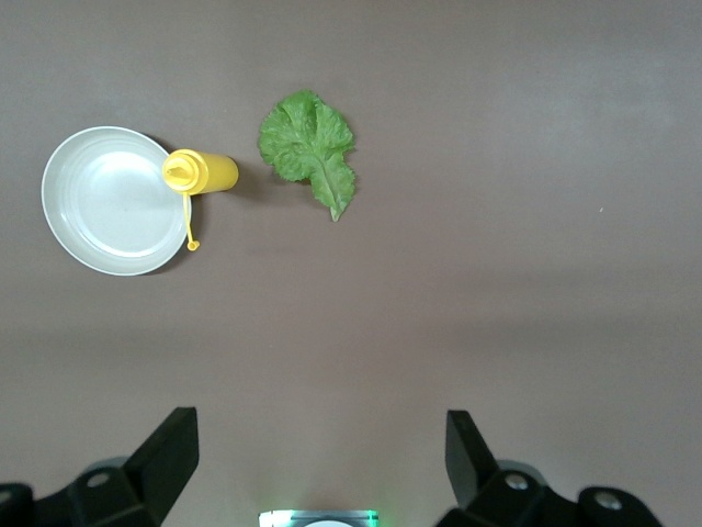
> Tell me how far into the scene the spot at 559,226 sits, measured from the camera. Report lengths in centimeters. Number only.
59.8
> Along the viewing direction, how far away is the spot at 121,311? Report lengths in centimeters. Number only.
63.7
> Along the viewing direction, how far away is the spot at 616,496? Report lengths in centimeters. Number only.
9.5
